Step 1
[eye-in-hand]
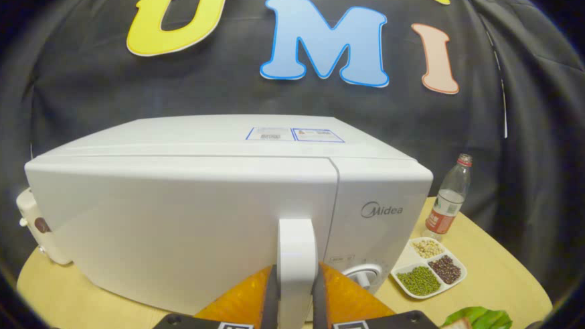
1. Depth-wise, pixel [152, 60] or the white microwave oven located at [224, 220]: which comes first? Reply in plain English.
The white microwave oven located at [224, 220] is nearer.
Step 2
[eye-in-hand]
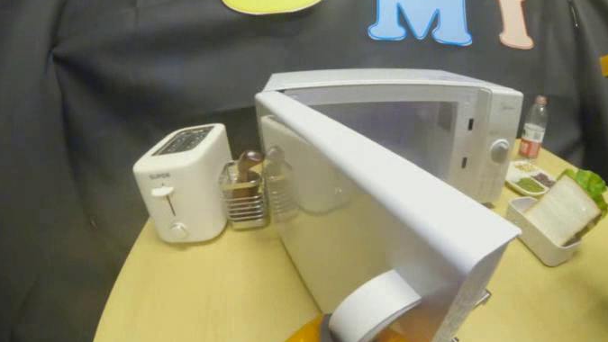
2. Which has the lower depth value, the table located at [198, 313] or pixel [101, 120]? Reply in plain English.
Looks like the table located at [198, 313].
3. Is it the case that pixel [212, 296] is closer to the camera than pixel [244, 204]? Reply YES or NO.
YES.
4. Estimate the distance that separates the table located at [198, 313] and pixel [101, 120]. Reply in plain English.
It's about 70 centimetres.
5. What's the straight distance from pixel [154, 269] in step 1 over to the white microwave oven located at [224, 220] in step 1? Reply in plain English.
Looks like 12 centimetres.
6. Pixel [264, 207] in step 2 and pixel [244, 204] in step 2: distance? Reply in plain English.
Approximately 4 centimetres.
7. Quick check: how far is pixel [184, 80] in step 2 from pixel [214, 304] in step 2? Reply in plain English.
Looks like 62 centimetres.
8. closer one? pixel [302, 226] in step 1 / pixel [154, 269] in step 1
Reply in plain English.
Pixel [302, 226] in step 1, it seems.
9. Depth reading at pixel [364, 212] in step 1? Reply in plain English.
Pixel [364, 212] in step 1 sits about 14 centimetres away.
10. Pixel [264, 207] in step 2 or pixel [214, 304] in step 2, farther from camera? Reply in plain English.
Pixel [264, 207] in step 2 is farther.
